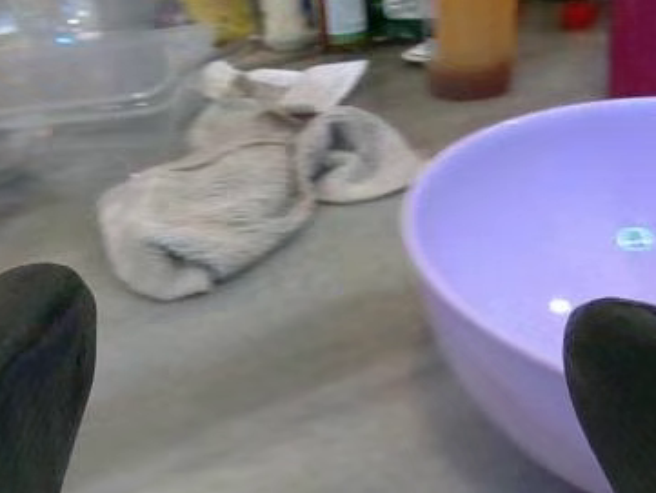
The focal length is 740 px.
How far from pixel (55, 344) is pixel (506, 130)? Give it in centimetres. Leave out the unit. 16.1
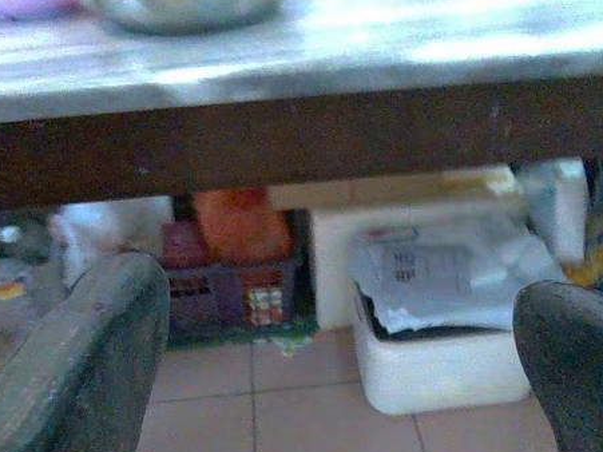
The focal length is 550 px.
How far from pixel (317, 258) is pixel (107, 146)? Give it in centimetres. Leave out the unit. 66.9
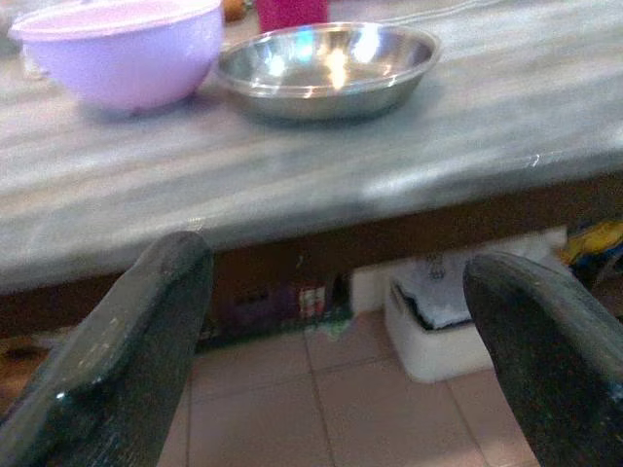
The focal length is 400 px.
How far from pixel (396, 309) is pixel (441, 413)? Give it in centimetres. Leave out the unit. 23.8
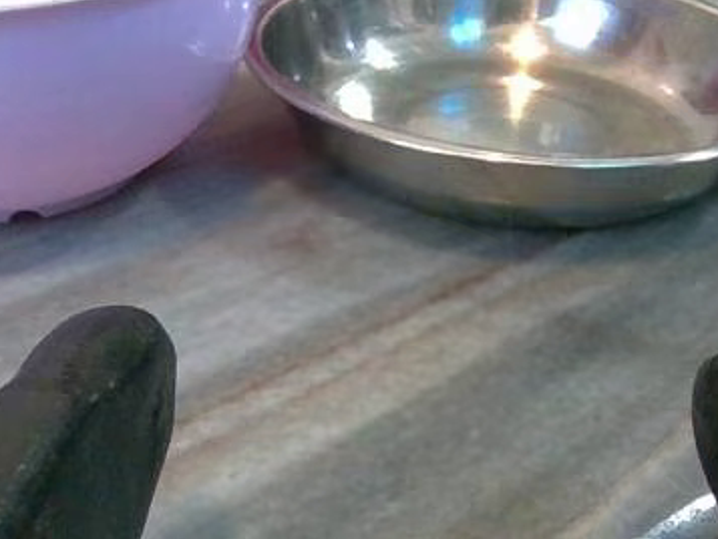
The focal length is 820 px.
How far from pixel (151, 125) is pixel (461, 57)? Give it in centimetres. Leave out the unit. 12.4
